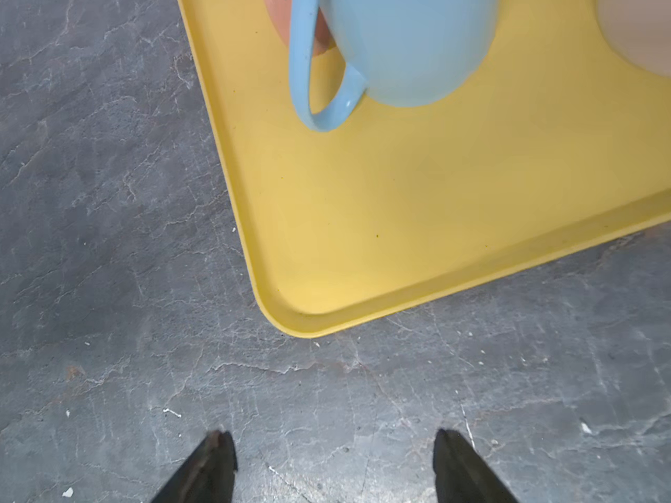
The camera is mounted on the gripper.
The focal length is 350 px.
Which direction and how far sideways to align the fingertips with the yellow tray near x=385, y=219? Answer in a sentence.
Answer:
Taken left-right from the claw, the yellow tray near x=385, y=219 is located 3.1 cm right.
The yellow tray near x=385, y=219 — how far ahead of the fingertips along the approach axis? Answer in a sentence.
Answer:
The forward offset of the yellow tray near x=385, y=219 from the gripper's fingertips along the gripper's pointing direction is 11.7 cm.
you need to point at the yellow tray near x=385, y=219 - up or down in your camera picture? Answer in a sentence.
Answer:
The gripper, to aim squarely at the yellow tray near x=385, y=219, must move in the image up.
